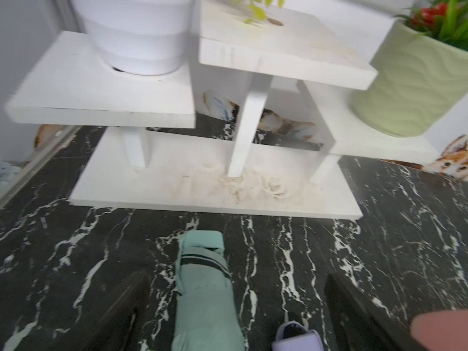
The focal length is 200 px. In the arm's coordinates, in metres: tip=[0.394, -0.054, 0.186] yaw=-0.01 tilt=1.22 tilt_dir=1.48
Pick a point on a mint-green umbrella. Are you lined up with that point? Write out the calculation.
Mint-green umbrella: at (207, 289)
Where the gripper would land if lowered straight down: (210, 322)
Offset right in the image ≈ -0.006 m
Offset up in the image ≈ 0.027 m
Image right, in the arm's axes = (cos(yaw), sin(yaw)) = (cos(-0.01), sin(-0.01)) = (1.000, -0.010)
Image up, in the arm's axes = (-sin(yaw), cos(yaw)) = (0.010, 1.000)
Move = offset right × image right + offset up × image up = -0.006 × (1.000, -0.010) + 0.027 × (0.010, 1.000) = (-0.006, 0.027) m
Goal = tip + move = (0.394, -0.054) + (-0.006, 0.027) = (0.388, -0.027) m
Distance to move = √((-0.006)² + 0.027²) = 0.028 m
Lined up (within 0.02 m)? 0.028 ≥ 0.02, so no
